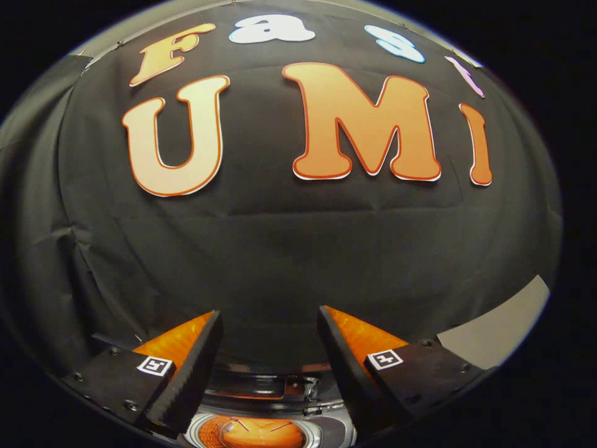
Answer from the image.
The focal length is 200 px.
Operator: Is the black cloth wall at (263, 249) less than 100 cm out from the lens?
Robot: yep
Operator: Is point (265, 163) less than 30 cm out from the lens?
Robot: nope
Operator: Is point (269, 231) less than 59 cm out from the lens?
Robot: yep
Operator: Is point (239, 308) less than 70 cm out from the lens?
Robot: yep
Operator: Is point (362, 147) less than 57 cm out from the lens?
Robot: yep
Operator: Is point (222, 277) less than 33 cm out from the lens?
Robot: nope
